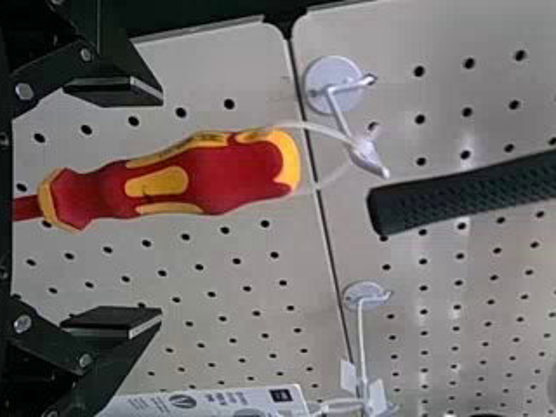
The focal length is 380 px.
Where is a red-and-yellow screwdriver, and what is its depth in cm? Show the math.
Location: (212, 181)
Endpoints: (39, 190), (299, 164)
Apparent size = √((299 - 39)² + (190 - 164)²) = 261 px
Physical size ≈ 9.8 cm
Distance = focal length · physical size / apparent size = 380 · 9.8 / 261 = 14.3 cm
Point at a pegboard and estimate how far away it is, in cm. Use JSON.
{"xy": [445, 287], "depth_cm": 31.2}
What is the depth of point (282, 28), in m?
0.20
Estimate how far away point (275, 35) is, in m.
0.20
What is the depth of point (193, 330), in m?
0.32
